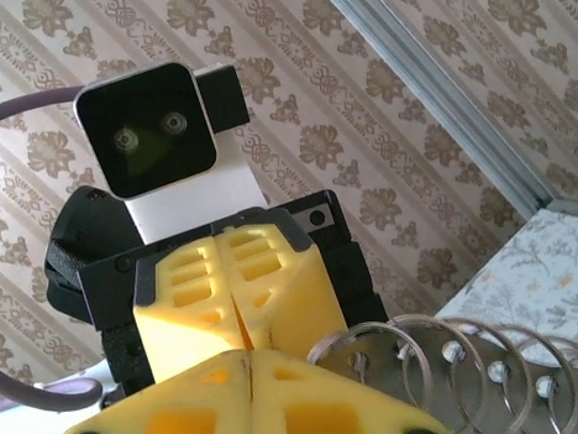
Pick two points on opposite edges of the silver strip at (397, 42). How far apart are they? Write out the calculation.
Physical size ≈ 4.8 cm
Opposite edges: (382, 56), (408, 32)
Size in pixels = √((408 - 382)² + (56 - 32)²) = 35 px
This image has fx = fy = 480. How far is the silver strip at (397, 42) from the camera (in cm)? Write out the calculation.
Distance from the camera = focal length × physical size / size in pixels = 480 × 4.8 / 35 = 65.8 cm
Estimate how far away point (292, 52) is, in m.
0.703
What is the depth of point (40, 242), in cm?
70.3
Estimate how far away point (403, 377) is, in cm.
11.7
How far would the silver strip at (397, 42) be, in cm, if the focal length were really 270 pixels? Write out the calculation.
Distance from the camera = focal length × physical size / size in pixels = 270 × 4.8 / 35 = 37.0 cm
